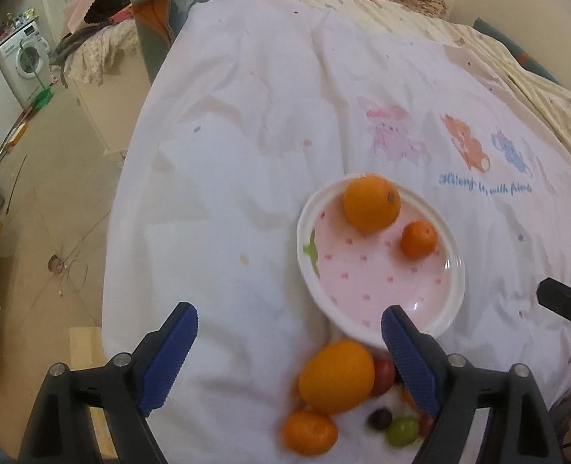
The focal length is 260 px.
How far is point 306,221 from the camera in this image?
0.829 ft

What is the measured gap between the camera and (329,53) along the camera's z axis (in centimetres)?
42.2

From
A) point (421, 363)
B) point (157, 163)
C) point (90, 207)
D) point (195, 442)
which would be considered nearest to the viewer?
point (421, 363)

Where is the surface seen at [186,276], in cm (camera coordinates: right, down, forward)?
(-8.7, 3.9, 21.2)

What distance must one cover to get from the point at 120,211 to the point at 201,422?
241mm

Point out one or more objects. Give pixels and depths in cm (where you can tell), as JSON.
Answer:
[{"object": "washing machine", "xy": [24, 56]}, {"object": "tiled floor", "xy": [58, 220]}, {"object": "small mandarin", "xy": [419, 239], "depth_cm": 24.8}, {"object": "green fruit", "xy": [402, 431], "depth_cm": 15.8}, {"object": "pink strawberry-pattern plate", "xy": [392, 291], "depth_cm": 24.8}]

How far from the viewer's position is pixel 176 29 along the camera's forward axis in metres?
0.293

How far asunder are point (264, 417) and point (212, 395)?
0.151 feet

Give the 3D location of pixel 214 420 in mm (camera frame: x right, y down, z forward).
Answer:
(-57, 148, 157)

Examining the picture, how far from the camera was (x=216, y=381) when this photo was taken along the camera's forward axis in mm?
175

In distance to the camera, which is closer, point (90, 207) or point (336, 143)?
point (336, 143)

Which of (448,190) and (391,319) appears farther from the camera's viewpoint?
(448,190)

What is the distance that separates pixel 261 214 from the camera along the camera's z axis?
0.839ft

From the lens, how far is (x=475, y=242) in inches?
10.75

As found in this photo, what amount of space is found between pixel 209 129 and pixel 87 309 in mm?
768

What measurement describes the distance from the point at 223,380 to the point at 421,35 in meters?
1.092

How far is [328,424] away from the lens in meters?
0.158

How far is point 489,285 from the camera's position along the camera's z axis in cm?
24.8
